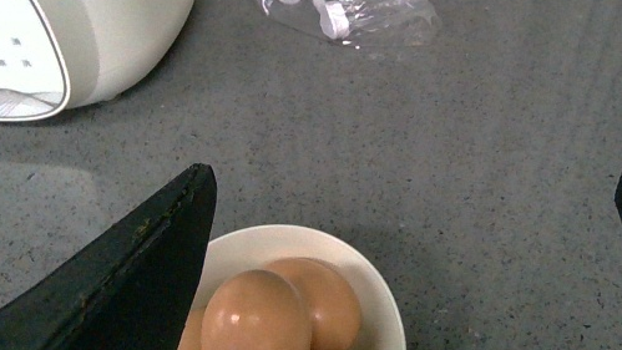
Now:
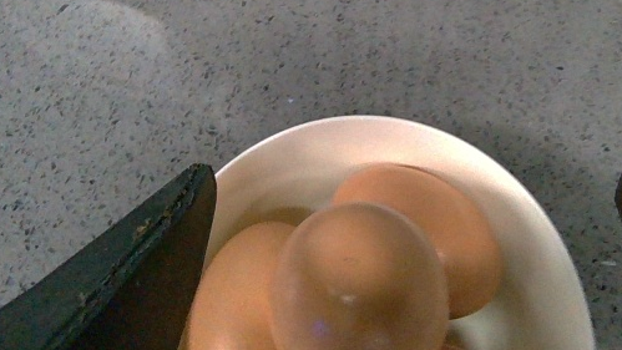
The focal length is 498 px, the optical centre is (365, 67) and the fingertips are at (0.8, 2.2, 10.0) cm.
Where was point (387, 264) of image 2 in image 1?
[269, 302]
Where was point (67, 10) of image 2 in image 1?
[34, 177]
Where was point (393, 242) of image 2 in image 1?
[274, 289]
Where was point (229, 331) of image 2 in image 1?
out of view
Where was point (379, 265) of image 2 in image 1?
[264, 304]
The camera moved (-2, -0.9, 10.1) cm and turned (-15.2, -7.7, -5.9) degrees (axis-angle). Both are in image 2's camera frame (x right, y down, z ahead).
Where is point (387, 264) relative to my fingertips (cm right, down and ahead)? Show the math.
Same point in image 1: (269, 302)
Lens distortion: small
With the camera's turn undone = (269, 302) rotated by (15.2, 7.7, 5.9) degrees = (327, 146)
Disparity in y = 146 - 264 = -118 px
Pixels from centre = 146 - 67 = 79 px
Depth = (focal length · move down - pixels from centre · move ahead) / disparity = (498 · (-0.9) - 79 · 10.1) / (-118) = (-448.2 - 797.9) / (-118) = -1246.1 / (-118) = 10.6 cm
Right of the camera = (x - centre x) · depth / focal length = (387 - 365) · 10.6 / 498 = 0.5 cm
Down from the camera = (y - centre y) · depth / focal length = (264 - 67) · 10.6 / 498 = 4.2 cm
Offset = (right, down, depth) - fingertips = (0.5, 4.2, 10.6) - (0.8, 2.2, 10.0) = (-0.3, 2.0, 0.6) cm
Between the fingers? no
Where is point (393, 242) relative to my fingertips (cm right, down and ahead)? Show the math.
Same point in image 1: (274, 289)
Lens distortion: small
With the camera's turn undone = (274, 289) rotated by (15.2, 7.7, 5.9) degrees = (332, 136)
Disparity in y = 136 - 242 = -106 px
Pixels from centre = 136 - 67 = 69 px
Depth = (focal length · move down - pixels from centre · move ahead) / disparity = (498 · (-0.9) - 69 · 10.1) / (-106) = (-448.2 - 696.9) / (-106) = -1145.1 / (-106) = 10.8 cm
Right of the camera = (x - centre x) · depth / focal length = (393 - 365) · 10.8 / 498 = 0.6 cm
Down from the camera = (y - centre y) · depth / focal length = (242 - 67) · 10.8 / 498 = 3.8 cm
Offset = (right, down, depth) - fingertips = (0.6, 3.8, 10.8) - (0.8, 2.2, 10.0) = (-0.2, 1.6, 0.8) cm
Between the fingers? maybe
